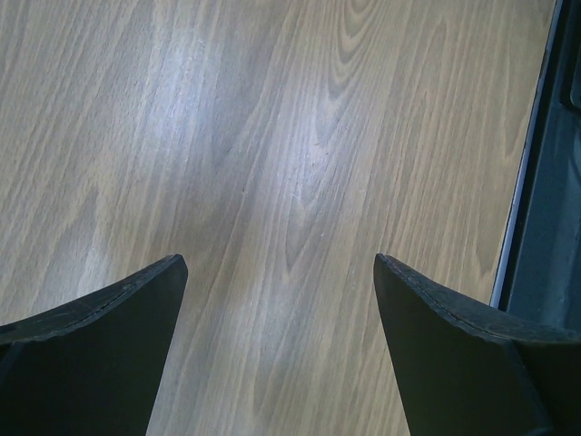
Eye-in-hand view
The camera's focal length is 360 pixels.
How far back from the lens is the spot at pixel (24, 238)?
Estimated at 19.6 centimetres.
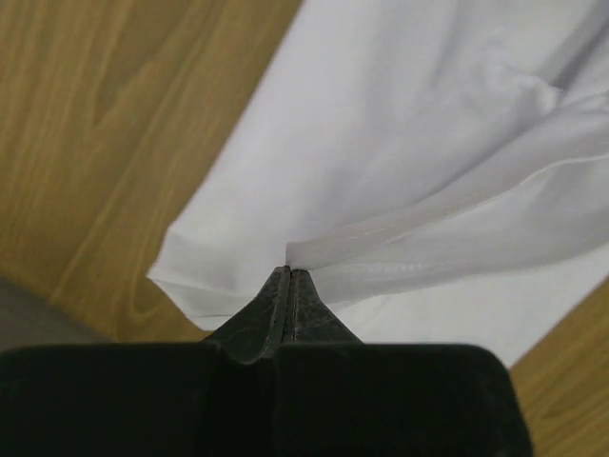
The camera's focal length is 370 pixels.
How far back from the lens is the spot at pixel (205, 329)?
Estimated at 25.8 centimetres.
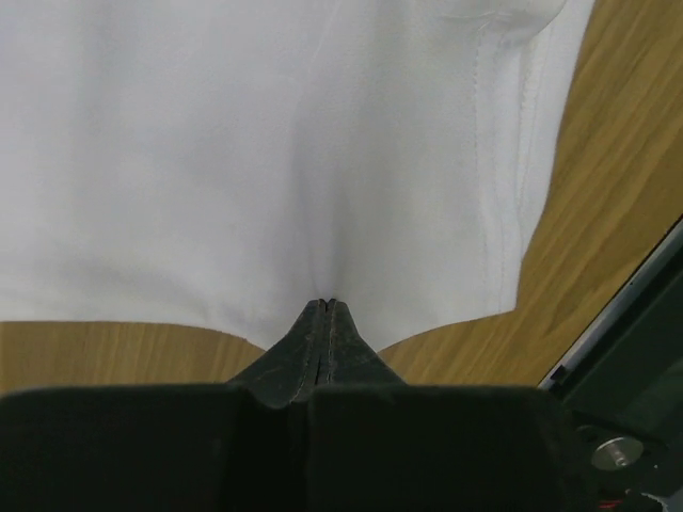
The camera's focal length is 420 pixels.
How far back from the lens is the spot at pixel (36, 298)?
Estimated at 18.0 centimetres.
